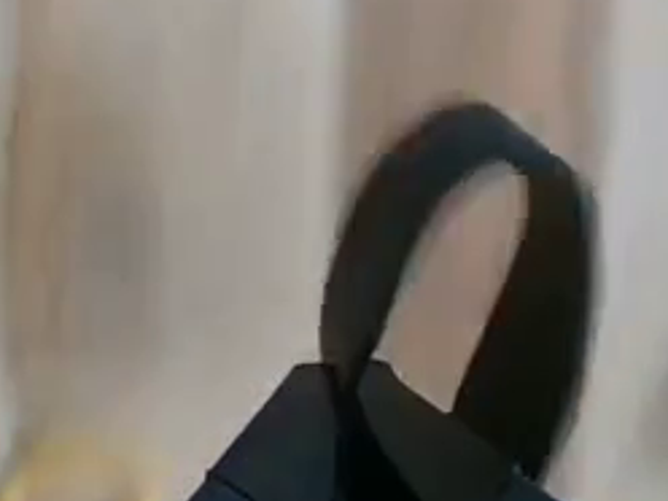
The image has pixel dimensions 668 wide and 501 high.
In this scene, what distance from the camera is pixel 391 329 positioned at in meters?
0.147

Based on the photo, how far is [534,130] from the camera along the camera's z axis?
0.144m

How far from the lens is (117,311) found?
0.455ft

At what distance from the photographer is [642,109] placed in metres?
0.146

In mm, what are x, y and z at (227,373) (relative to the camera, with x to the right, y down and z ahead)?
(-18, 20, 144)

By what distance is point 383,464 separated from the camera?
0.257 feet

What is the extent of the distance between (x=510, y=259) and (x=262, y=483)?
88 millimetres

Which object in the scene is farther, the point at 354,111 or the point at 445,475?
the point at 354,111

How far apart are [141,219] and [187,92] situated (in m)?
0.021

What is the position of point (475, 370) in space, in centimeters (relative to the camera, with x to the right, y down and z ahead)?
(2.4, 2.0, 15.1)

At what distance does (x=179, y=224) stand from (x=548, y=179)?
61mm

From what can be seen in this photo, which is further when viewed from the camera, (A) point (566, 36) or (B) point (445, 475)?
(A) point (566, 36)

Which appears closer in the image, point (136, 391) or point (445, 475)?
point (445, 475)

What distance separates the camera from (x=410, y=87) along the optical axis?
13.9 cm

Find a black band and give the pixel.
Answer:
[467, 278]

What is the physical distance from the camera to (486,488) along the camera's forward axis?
0.235 ft

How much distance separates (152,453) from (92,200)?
44 millimetres

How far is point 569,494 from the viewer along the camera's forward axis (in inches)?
6.28
